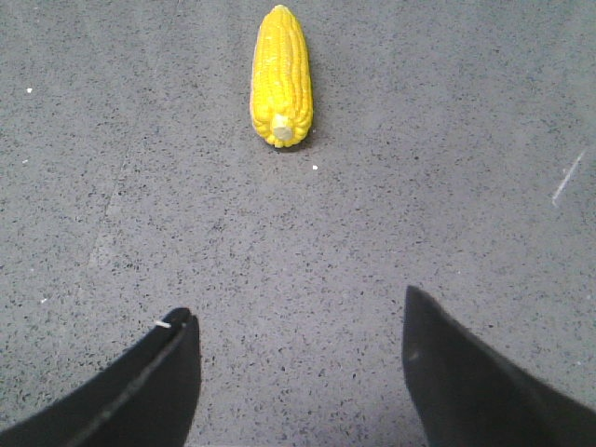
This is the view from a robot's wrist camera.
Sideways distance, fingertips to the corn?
1.6 cm left, more or less.
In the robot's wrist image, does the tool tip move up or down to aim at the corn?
Up in the wrist-cam view.
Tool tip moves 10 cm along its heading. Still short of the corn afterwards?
Yes.
